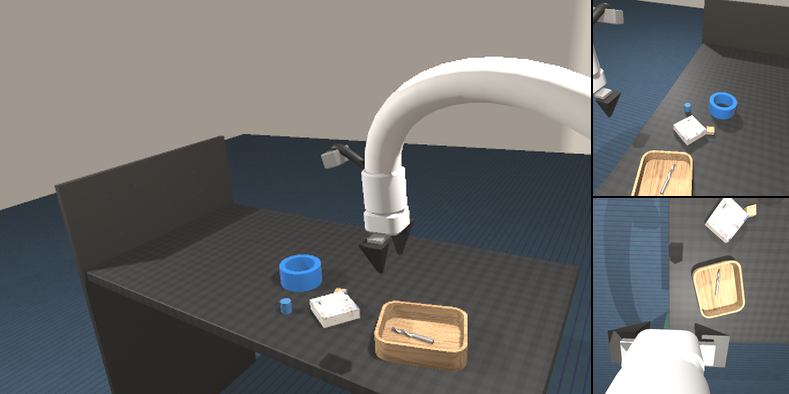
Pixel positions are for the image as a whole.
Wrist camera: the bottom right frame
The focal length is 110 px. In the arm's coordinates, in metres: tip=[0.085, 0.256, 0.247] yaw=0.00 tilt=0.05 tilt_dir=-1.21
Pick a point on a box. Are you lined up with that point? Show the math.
Box: at (726, 219)
Where the gripper would land: (676, 288)
Offset right in the image ~ 0.131 m
Offset up in the image ~ 0.202 m
Image right, in the arm's axes = (cos(yaw), sin(yaw)) = (cos(0.00), sin(0.00)) = (1.000, 0.000)
Image up, in the arm's axes = (-sin(yaw), cos(yaw)) = (0.000, 1.000)
Move = offset right * image right + offset up * image up = 0.131 * (1.000, 0.000) + 0.202 * (0.000, 1.000) = (0.131, 0.202) m
Target = tip + move = (0.085, 0.256) + (0.131, 0.202) = (0.216, 0.458) m
Distance to move = sqrt(0.131**2 + 0.202**2) = 0.241 m
Lined up (within 0.02 m)? 0.241 >= 0.02, so no
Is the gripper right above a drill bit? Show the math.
Drill bit: at (717, 283)
Where the gripper would land: (676, 288)
Offset right in the image ~ 0.135 m
Offset up in the image ~ 0.022 m
Image right, in the arm's axes = (cos(yaw), sin(yaw)) = (cos(0.00), sin(0.00)) = (1.000, 0.000)
Image up, in the arm's axes = (-sin(yaw), cos(yaw)) = (0.000, 1.000)
Move = offset right * image right + offset up * image up = 0.135 * (1.000, 0.000) + 0.022 * (0.000, 1.000) = (0.135, 0.022) m
Target = tip + move = (0.085, 0.256) + (0.135, 0.022) = (0.220, 0.278) m
Distance to move = sqrt(0.135**2 + 0.022**2) = 0.137 m
Lined up (within 0.02 m)? 0.137 >= 0.02, so no
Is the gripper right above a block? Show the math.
Block: at (751, 210)
Where the gripper would land: (676, 288)
Offset right in the image ~ 0.199 m
Offset up in the image ~ 0.230 m
Image right, in the arm's axes = (cos(yaw), sin(yaw)) = (cos(0.00), sin(0.00)) = (1.000, 0.000)
Image up, in the arm's axes = (-sin(yaw), cos(yaw)) = (0.000, 1.000)
Move = offset right * image right + offset up * image up = 0.199 * (1.000, 0.000) + 0.230 * (0.000, 1.000) = (0.199, 0.230) m
Target = tip + move = (0.085, 0.256) + (0.199, 0.230) = (0.284, 0.486) m
Distance to move = sqrt(0.199**2 + 0.230**2) = 0.304 m
Lined up (within 0.02 m)? 0.304 >= 0.02, so no
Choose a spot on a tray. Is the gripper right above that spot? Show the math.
Tray: at (726, 289)
Where the gripper would land: (676, 288)
Offset right in the image ~ 0.170 m
Offset up in the image ~ 0.004 m
Image right, in the arm's axes = (cos(yaw), sin(yaw)) = (cos(0.00), sin(0.00)) = (1.000, 0.000)
Image up, in the arm's axes = (-sin(yaw), cos(yaw)) = (0.000, 1.000)
Move = offset right * image right + offset up * image up = 0.170 * (1.000, 0.000) + 0.004 * (0.000, 1.000) = (0.170, 0.004) m
Target = tip + move = (0.085, 0.256) + (0.170, 0.004) = (0.255, 0.260) m
Distance to move = sqrt(0.170**2 + 0.004**2) = 0.170 m
Lined up (within 0.02 m)? 0.170 >= 0.02, so no
